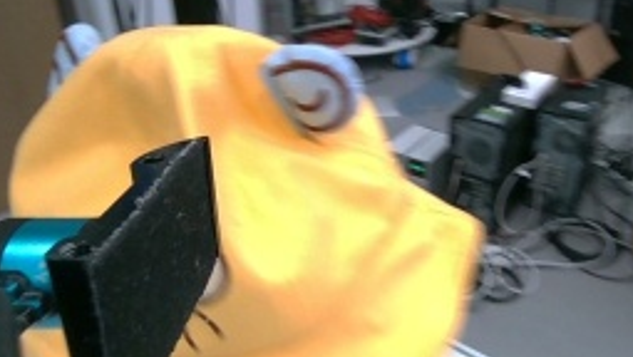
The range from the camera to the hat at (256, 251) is 0.19 metres.
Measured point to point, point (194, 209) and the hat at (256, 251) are 0.09 metres apart.
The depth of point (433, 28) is 2.98 metres.
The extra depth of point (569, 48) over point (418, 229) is 1.93 metres.
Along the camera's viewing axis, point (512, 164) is 1.52 metres out.
